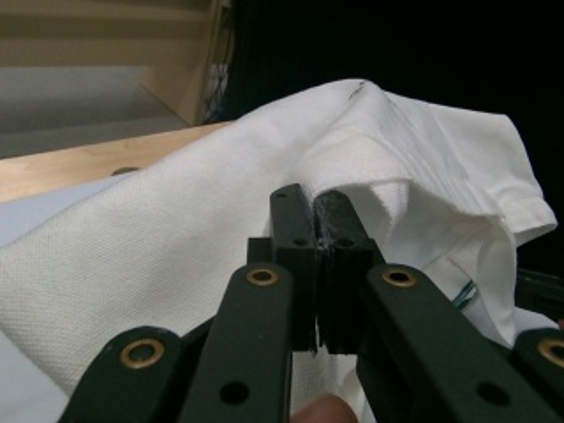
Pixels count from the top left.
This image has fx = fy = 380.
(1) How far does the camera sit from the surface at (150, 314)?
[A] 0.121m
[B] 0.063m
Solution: A
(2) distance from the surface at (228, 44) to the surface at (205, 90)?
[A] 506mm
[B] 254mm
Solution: B
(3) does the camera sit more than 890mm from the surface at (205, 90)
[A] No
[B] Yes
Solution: B
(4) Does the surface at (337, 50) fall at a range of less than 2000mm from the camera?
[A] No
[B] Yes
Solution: B
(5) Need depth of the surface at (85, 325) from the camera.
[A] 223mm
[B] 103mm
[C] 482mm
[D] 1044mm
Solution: B
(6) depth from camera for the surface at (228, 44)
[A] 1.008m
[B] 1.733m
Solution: B
